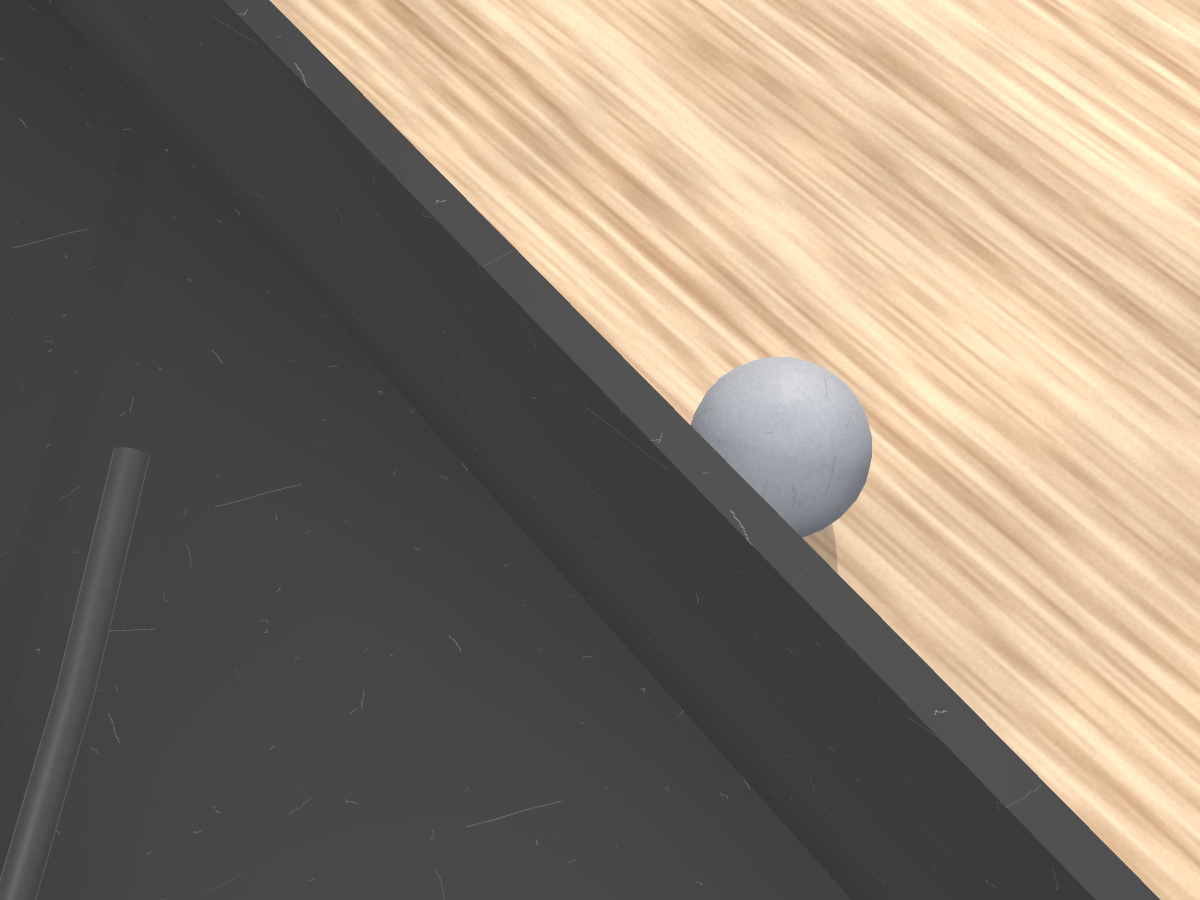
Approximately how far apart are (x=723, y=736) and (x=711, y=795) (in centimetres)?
1.7

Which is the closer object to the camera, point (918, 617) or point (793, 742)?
point (793, 742)

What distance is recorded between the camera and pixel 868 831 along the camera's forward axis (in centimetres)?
20.1

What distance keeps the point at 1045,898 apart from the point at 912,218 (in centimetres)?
18.7

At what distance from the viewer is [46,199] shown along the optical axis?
1.071ft

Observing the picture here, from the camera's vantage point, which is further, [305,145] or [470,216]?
[305,145]

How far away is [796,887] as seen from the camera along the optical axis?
0.823 ft

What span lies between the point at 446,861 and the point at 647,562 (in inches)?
3.36

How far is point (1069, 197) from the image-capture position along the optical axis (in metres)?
0.308

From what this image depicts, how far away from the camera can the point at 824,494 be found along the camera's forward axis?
257 mm

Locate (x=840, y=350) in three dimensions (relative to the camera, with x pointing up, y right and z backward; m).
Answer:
(0.020, 0.049, -0.297)

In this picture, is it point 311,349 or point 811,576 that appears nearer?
point 811,576

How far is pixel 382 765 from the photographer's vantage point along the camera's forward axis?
26.6cm

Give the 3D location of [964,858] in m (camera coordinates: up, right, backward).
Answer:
(-0.047, 0.042, -0.167)

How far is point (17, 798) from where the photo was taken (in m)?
0.269

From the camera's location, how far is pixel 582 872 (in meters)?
0.255

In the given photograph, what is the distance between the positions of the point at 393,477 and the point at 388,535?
1.2 centimetres
